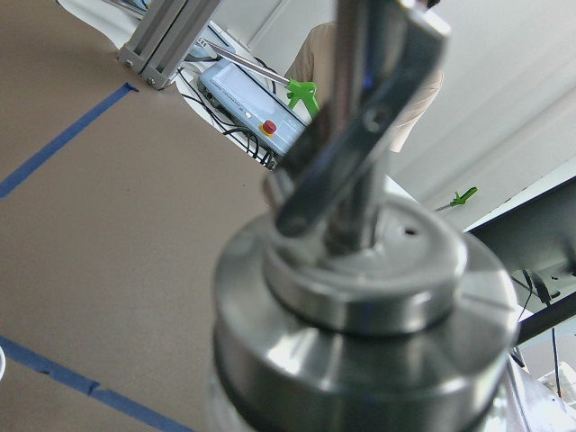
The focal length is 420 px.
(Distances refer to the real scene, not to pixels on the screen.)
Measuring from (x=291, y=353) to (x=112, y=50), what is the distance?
1.749 ft

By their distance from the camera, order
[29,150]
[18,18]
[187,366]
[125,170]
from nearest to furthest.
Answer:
[187,366] < [29,150] < [125,170] < [18,18]

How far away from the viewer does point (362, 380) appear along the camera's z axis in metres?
0.115

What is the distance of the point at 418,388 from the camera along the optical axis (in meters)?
0.114

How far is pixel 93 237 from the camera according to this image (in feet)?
1.144

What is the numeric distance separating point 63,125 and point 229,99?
0.493 meters

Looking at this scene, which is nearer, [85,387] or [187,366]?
[85,387]

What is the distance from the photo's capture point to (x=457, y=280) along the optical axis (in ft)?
0.424

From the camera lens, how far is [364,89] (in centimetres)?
11.1

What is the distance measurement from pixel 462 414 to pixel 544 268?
0.897 metres

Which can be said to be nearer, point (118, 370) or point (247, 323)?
point (247, 323)

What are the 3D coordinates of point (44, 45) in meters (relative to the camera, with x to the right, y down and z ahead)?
(-0.268, -0.186, 0.454)

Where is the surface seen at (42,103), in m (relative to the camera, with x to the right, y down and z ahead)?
(-0.239, -0.108, 0.402)

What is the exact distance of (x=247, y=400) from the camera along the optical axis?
127mm

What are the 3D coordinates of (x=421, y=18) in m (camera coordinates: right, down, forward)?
(0.033, -0.049, 0.103)

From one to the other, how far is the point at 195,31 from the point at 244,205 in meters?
0.217

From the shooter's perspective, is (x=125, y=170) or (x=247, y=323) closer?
(x=247, y=323)

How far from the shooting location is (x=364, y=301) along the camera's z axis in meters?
0.120

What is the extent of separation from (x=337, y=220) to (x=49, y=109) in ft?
1.253

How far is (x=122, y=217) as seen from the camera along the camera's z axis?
0.383m

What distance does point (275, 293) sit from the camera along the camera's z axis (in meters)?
0.132

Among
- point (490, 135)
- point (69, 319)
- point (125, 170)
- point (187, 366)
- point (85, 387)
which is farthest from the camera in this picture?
point (490, 135)

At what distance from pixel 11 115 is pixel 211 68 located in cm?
58.0
